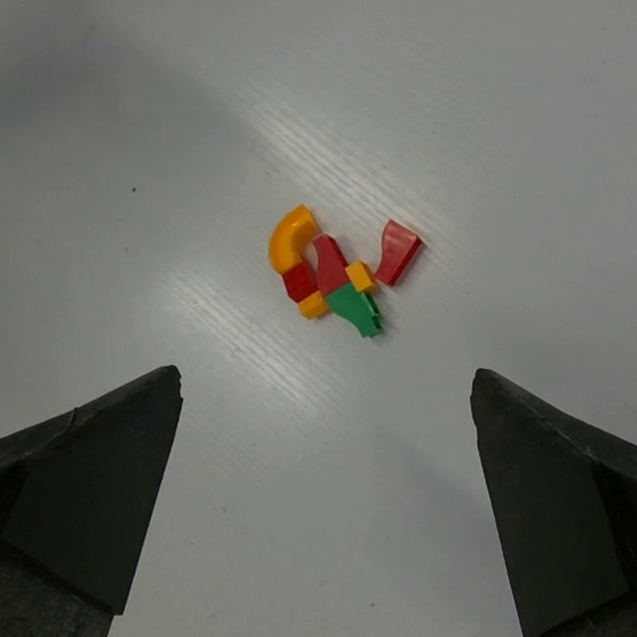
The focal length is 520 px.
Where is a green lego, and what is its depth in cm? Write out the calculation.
Position in the image: (353, 305)
Edges: (335, 290), (381, 328)
Size in the image = √((381 − 335)² + (328 − 290)²) = 60 px
Physical size ≈ 3.4 cm
Distance from the camera = focal length × physical size ÷ size in the image = 520 × 3.4 ÷ 60 = 29.5 cm
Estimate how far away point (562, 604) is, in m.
0.087
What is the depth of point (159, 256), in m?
0.347
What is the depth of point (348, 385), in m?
0.307
